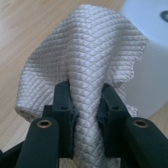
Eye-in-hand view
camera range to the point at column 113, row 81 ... 0.10 metres
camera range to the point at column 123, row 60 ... 0.10 metres
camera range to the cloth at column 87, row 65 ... 0.08 metres
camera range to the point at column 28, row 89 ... 0.10 metres
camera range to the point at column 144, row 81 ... 0.16 metres
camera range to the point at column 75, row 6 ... 0.35 metres
